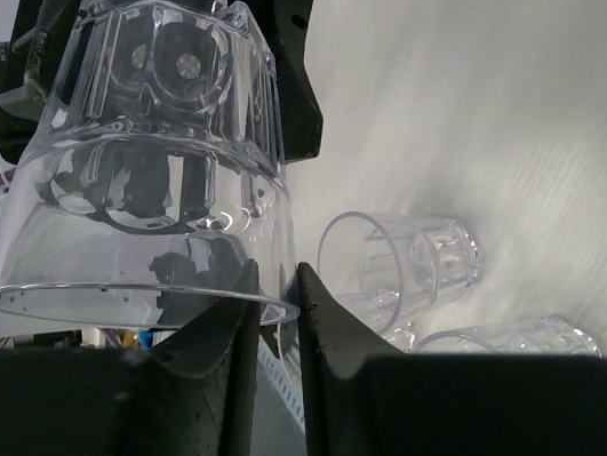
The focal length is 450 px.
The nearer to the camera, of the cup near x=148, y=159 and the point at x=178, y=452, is the point at x=178, y=452.
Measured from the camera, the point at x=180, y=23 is 12.8 cm away.
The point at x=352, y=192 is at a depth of 42.5 cm.
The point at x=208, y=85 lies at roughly 13.2 cm from the camera.
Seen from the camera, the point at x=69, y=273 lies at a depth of 10.2 cm.
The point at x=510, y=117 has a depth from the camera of 29.2 cm.
